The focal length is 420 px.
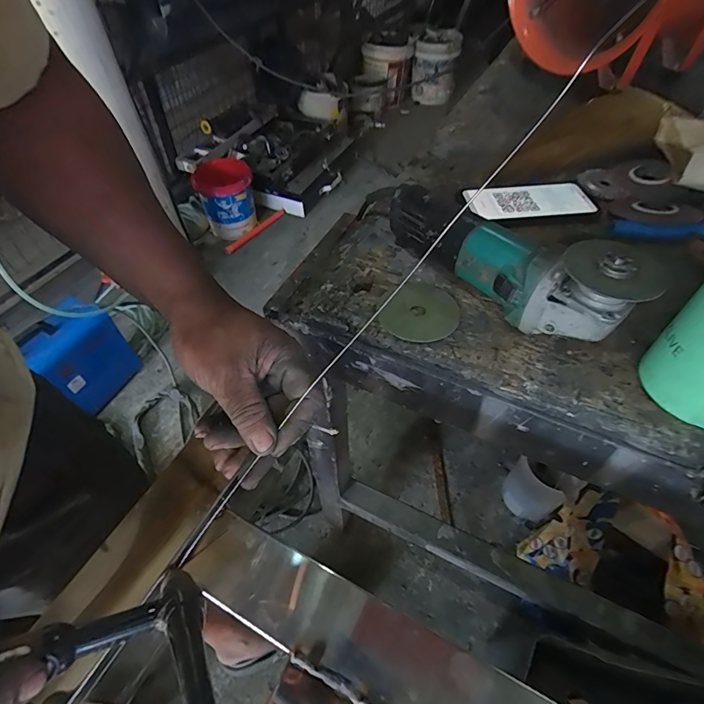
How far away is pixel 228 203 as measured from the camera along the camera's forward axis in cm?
147.4

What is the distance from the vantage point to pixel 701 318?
305 mm

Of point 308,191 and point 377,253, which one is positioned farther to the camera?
point 308,191

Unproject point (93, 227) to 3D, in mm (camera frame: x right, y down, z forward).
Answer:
(-177, -85, 291)

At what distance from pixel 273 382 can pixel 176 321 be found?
0.256ft

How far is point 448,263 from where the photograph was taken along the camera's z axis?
43.8cm

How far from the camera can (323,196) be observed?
1684 millimetres

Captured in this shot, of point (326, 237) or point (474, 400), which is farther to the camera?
point (326, 237)

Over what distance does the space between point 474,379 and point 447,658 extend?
0.706 feet

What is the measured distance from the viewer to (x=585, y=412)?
360 millimetres

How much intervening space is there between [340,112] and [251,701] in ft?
6.383

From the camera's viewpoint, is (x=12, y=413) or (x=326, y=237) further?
(x=326, y=237)

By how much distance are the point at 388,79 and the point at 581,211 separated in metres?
1.740

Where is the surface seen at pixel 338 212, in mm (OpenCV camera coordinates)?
(-51, -541, 1647)

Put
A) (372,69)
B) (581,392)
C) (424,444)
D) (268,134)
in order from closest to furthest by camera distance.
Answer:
(581,392) < (424,444) < (268,134) < (372,69)

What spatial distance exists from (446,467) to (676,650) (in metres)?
0.524

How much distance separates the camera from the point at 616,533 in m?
0.893

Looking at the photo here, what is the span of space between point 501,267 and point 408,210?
0.120 m

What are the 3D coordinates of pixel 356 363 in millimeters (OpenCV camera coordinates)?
(5, 12, 444)

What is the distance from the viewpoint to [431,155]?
2.063 feet

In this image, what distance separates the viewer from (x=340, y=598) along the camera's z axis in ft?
0.873

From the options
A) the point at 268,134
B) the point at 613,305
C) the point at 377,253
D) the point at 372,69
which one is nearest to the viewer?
the point at 613,305

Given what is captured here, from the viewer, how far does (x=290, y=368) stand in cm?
28.2
